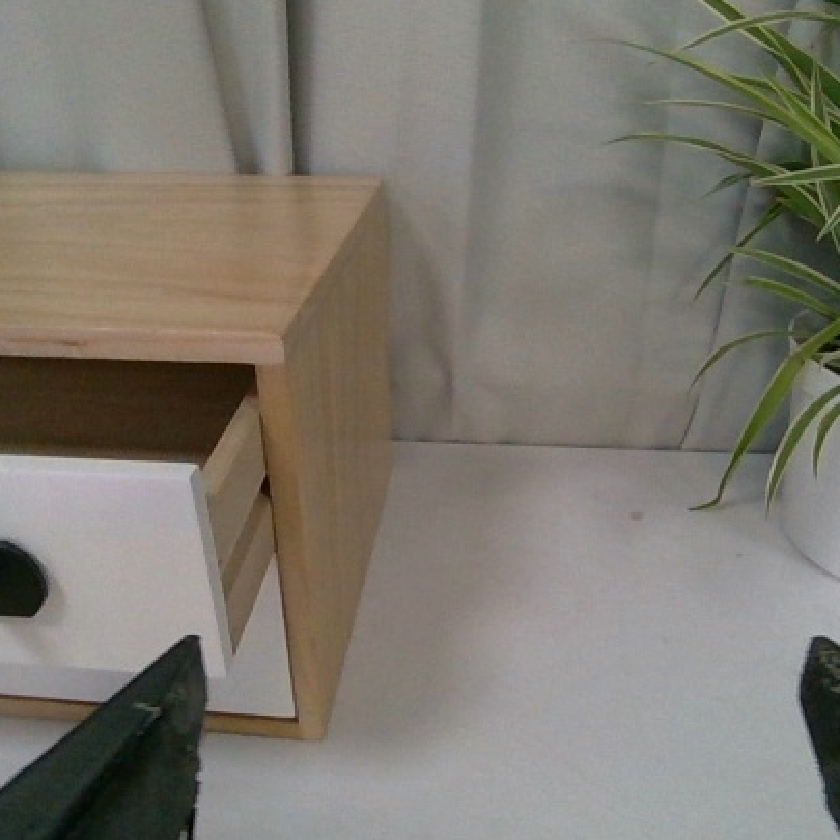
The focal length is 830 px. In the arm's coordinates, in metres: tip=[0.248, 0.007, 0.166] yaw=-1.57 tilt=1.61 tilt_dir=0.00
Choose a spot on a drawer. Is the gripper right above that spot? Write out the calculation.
Drawer: at (67, 565)
Going straight down, the gripper lands: below the image
Offset right in the image: about -0.116 m
Offset up in the image: about 0.130 m
Image right, in the arm's axes = (cos(yaw), sin(yaw)) = (cos(-1.57), sin(-1.57)) = (0.001, -1.000)
Image up, in the arm's axes = (-sin(yaw), cos(yaw)) = (1.000, 0.001)
Move = offset right * image right + offset up * image up = -0.116 * (0.001, -1.000) + 0.130 * (1.000, 0.001) = (0.130, 0.116) m
Target = tip + move = (0.248, 0.007) + (0.130, 0.116) = (0.378, 0.123) m
Length of the move = sqrt(0.130^2 + 0.116^2) = 0.174 m
Lined up (within 0.02 m)? 0.174 >= 0.02, so no
